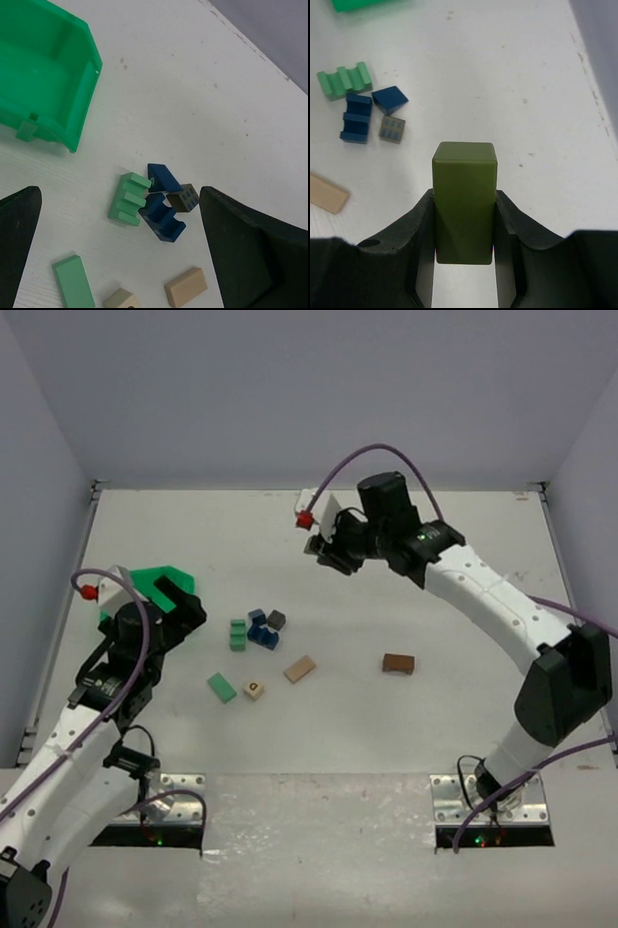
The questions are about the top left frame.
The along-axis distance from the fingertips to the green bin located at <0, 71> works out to 19.3 centimetres.
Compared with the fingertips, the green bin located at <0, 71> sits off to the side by 14.0 centimetres to the left.
